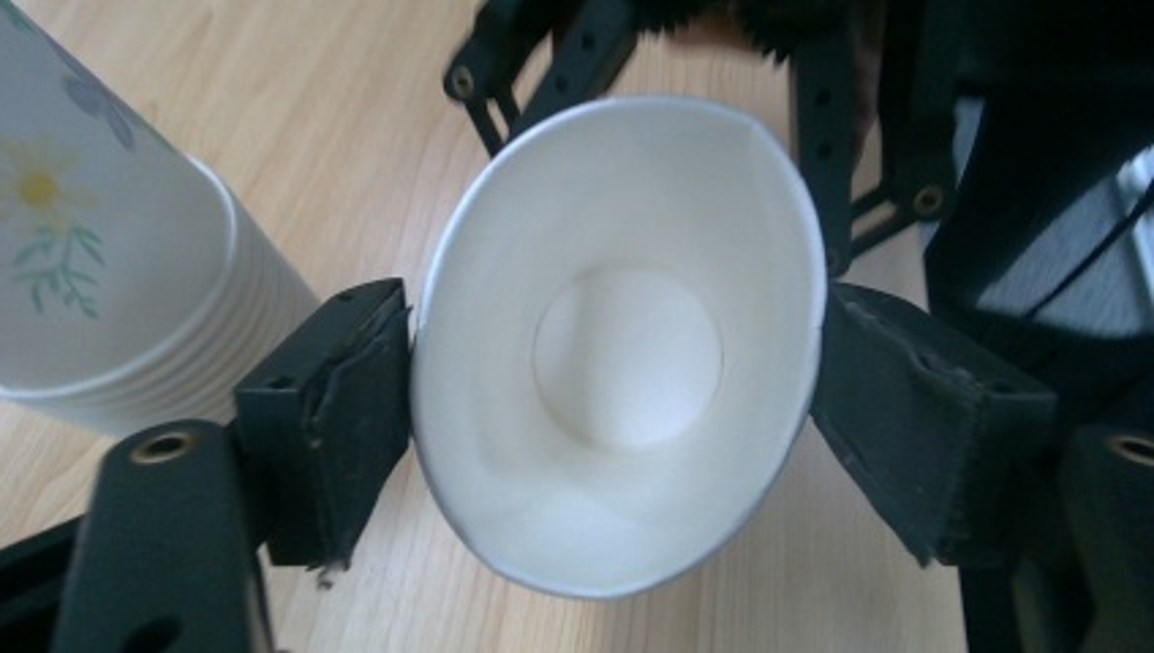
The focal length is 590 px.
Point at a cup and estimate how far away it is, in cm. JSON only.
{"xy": [619, 346], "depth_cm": 12.4}
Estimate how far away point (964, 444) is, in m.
0.070
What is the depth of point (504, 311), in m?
0.113
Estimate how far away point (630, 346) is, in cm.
12.4
